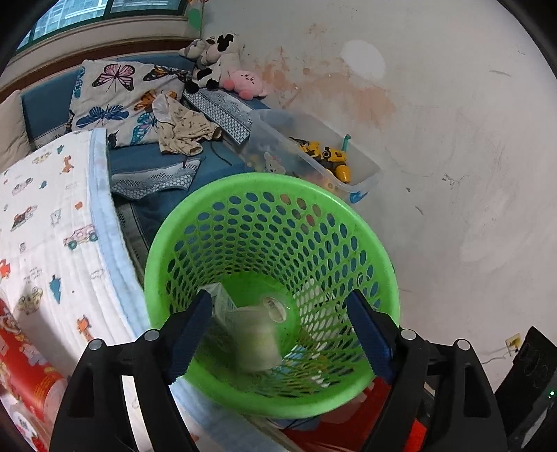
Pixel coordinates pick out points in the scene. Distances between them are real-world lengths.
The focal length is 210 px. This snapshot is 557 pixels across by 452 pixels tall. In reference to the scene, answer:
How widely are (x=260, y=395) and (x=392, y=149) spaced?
793 millimetres

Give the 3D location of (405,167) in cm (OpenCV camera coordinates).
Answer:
(45.3, -24.7, 64.0)

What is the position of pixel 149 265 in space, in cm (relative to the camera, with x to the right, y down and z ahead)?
(-11.0, 2.5, 16.0)

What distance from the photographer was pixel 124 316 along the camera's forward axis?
0.485 ft

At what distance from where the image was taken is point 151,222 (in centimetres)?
54.7

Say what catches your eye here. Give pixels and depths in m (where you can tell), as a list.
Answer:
- white printed bed cover [45,223]
- small carton [219,296]: 0.297 m
- red snack canister [24,358]
- blurred white paper cup [256,342]
- green perforated basket [265,195]: 0.276 m
- clear plastic cup [273,308]

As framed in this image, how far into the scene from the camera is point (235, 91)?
838 mm

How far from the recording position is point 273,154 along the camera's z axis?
0.655m

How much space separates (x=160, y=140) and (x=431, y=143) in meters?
1.018

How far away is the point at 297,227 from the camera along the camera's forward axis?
32.3cm

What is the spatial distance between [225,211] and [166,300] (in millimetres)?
136

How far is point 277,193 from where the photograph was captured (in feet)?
0.912

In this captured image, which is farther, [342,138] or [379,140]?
[342,138]

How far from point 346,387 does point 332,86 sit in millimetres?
910

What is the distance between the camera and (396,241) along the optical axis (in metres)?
0.772

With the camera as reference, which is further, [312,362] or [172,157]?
[172,157]

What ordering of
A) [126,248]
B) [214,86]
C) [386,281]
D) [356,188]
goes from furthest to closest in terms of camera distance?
1. [214,86]
2. [356,188]
3. [386,281]
4. [126,248]

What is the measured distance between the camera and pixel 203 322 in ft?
0.316
